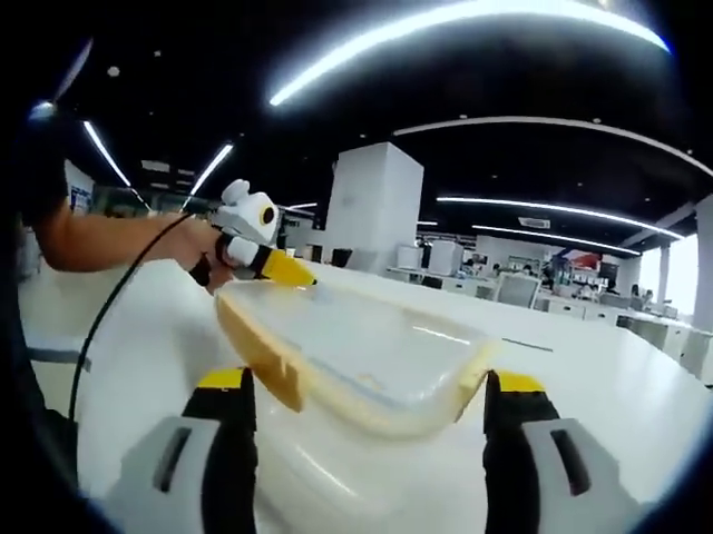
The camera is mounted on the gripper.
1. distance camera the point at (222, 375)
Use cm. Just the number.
8.6
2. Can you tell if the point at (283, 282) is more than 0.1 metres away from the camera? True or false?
true
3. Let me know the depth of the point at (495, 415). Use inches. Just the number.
2.7
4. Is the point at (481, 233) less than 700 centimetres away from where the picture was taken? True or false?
true
